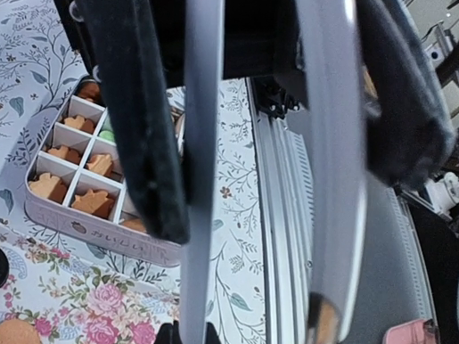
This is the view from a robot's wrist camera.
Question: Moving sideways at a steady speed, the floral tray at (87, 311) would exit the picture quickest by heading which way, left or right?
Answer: left

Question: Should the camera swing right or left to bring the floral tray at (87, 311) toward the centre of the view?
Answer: left

